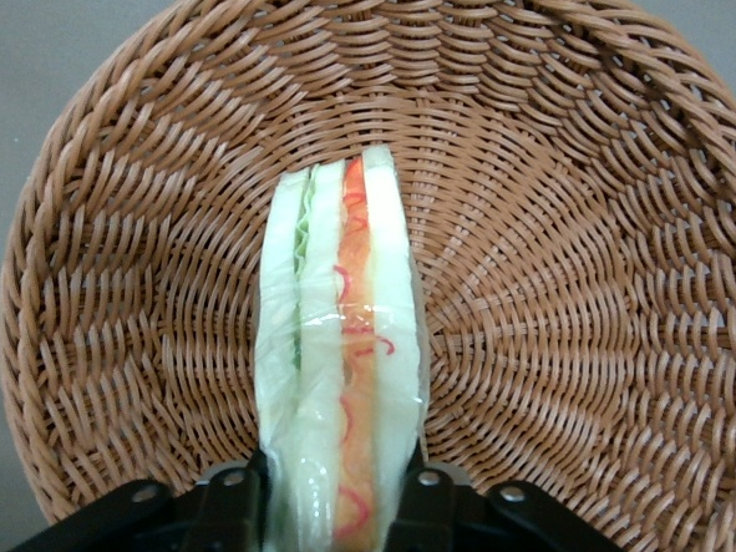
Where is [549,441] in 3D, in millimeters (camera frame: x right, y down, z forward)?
(82, 75, 214)

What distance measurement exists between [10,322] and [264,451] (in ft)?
0.386

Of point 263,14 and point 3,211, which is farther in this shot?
point 3,211

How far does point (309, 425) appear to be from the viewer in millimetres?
125

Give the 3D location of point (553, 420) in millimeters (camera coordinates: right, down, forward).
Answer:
(83, 65, 212)

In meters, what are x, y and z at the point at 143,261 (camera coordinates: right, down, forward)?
(-0.097, -0.006, 0.211)

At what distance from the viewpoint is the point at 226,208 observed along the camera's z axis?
214 mm

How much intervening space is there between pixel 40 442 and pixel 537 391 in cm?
20.1

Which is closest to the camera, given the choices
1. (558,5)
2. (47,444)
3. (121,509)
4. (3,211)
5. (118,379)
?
(121,509)

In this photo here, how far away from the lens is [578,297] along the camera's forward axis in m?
0.206

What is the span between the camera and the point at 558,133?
0.654 ft

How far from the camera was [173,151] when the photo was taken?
0.194 meters

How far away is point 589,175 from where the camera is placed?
0.205m

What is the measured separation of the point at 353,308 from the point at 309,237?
1.24 inches

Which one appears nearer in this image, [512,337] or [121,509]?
[121,509]

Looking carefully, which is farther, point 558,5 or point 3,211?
point 3,211

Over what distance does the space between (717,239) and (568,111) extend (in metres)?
0.073

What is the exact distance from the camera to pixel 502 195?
20.6cm

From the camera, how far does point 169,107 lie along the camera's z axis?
182mm

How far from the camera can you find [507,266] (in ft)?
0.691

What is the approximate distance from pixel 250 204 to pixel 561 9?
0.458 feet

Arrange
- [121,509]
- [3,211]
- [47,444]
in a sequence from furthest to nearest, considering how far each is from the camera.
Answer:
[3,211] > [47,444] > [121,509]
